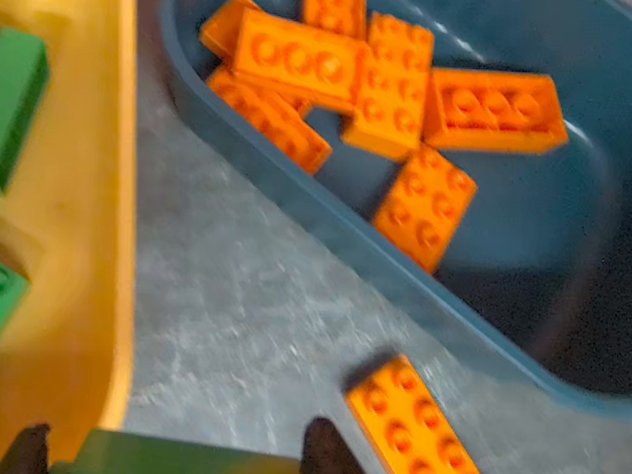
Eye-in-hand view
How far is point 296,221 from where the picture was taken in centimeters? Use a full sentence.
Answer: Relative to the camera, point 296,221 sits at a depth of 27.9 cm.
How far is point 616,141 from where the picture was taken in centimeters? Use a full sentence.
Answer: Relative to the camera, point 616,141 sits at a depth of 32.6 cm.
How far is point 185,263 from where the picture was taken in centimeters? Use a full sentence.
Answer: Relative to the camera, point 185,263 sits at a depth of 25.6 cm.
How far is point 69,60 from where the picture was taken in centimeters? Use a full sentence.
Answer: Relative to the camera, point 69,60 sits at a depth of 25.0 cm.
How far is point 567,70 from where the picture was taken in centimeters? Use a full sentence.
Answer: Relative to the camera, point 567,70 sits at a depth of 31.5 cm.
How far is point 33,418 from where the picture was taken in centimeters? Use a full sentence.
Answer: Relative to the camera, point 33,418 sits at a depth of 22.1 cm.
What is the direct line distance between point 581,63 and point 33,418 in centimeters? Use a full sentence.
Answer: The 3D distance between point 581,63 and point 33,418 comes to 29.8 cm.
